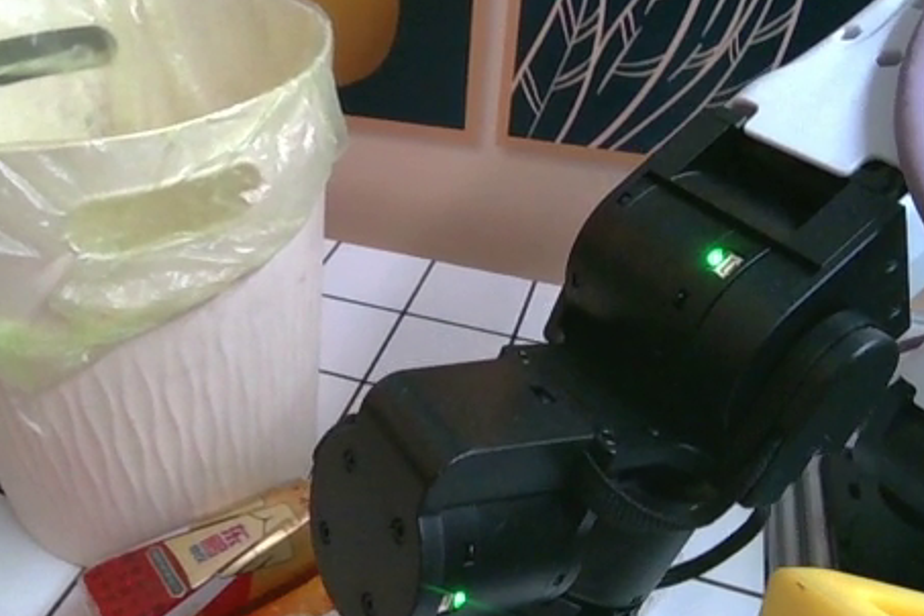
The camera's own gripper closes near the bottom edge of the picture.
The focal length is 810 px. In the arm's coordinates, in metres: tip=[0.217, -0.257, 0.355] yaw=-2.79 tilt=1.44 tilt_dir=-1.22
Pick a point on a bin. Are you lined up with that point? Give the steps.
Bin: at (90, 227)
Where the gripper would land if lowered straight down: below the picture
Offset right in the picture: about -0.114 m
Offset up in the picture: about 0.242 m
Picture right, in the arm's axes = (cos(yaw), sin(yaw)) = (cos(-2.79), sin(-2.79)) = (-0.939, -0.344)
Picture up, in the arm's axes = (-sin(yaw), cos(yaw)) = (0.344, -0.939)
Move = offset right * picture right + offset up * picture up = -0.114 * (-0.939, -0.344) + 0.242 * (0.344, -0.939) = (0.190, -0.188) m
Goal = tip + move = (0.217, -0.257) + (0.190, -0.188) = (0.407, -0.445) m
Distance to move = sqrt(0.190^2 + (-0.188)^2) = 0.267 m
Lined up (within 0.02 m)? 0.267 >= 0.02, so no
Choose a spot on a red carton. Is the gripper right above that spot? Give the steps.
Red carton: at (192, 584)
Where the gripper would land if lowered straight down: below the picture
Offset right in the picture: about -0.092 m
Offset up in the picture: about 0.213 m
Picture right, in the arm's axes = (cos(yaw), sin(yaw)) = (cos(-2.79), sin(-2.79)) = (-0.939, -0.344)
Picture up, in the arm's axes = (-sin(yaw), cos(yaw)) = (0.344, -0.939)
Move = offset right * picture right + offset up * picture up = -0.092 * (-0.939, -0.344) + 0.213 * (0.344, -0.939) = (0.160, -0.168) m
Goal = tip + move = (0.217, -0.257) + (0.160, -0.168) = (0.377, -0.425) m
Distance to move = sqrt(0.160^2 + (-0.168)^2) = 0.232 m
Lined up (within 0.02 m)? 0.232 >= 0.02, so no
